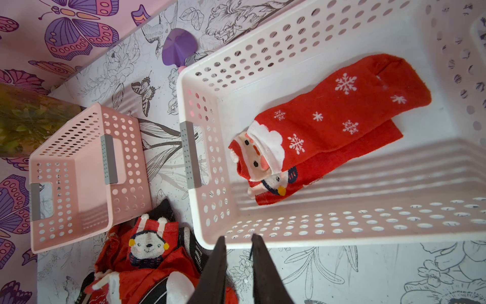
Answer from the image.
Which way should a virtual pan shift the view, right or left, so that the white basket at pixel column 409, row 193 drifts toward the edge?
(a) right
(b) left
b
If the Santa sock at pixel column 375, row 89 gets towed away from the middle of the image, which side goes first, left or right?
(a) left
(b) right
b
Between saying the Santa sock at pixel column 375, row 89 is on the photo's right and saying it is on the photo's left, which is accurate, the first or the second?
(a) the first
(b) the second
a
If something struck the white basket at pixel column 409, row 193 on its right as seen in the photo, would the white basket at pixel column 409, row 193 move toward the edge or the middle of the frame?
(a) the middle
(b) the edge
a
